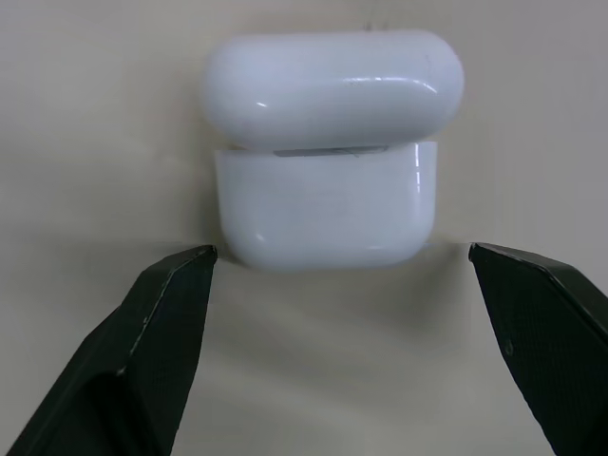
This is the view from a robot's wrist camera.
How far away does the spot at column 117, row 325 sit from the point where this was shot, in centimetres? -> about 6.1 centimetres
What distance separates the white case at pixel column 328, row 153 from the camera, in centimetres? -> about 7.5 centimetres
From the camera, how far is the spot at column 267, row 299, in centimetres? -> about 10.0 centimetres
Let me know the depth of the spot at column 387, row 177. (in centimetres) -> about 7.7 centimetres
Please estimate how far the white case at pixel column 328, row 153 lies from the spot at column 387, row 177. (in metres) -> about 0.013 metres
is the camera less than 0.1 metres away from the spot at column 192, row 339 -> yes
